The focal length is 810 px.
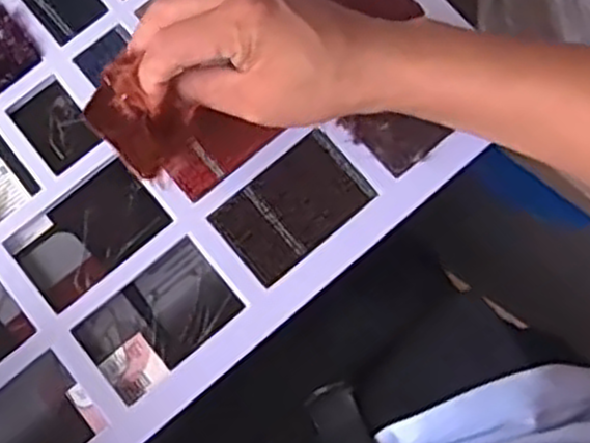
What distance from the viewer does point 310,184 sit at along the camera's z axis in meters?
0.500

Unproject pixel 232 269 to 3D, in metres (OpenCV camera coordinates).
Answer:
(-0.038, 0.028, 0.489)

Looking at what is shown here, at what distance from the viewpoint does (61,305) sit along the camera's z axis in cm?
46.6

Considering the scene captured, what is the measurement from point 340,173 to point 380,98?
9.0cm

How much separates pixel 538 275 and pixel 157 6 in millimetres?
1105

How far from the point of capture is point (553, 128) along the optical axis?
0.421m

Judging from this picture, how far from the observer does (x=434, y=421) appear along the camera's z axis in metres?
0.451

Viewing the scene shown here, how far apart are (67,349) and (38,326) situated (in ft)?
0.070

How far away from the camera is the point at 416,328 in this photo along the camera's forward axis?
0.475m

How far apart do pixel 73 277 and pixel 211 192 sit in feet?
0.318

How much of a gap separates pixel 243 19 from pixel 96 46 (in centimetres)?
14.2

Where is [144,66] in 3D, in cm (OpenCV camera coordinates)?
(-7.8, -8.1, 41.5)

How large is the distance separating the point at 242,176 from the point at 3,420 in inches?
7.79

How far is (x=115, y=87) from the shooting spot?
0.427 meters

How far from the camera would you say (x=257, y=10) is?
396mm

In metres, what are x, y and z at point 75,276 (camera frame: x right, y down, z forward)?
(-0.131, 0.033, 0.474)

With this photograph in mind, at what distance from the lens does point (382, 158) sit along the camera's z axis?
0.509 meters

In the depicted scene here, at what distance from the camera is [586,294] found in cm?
140.8
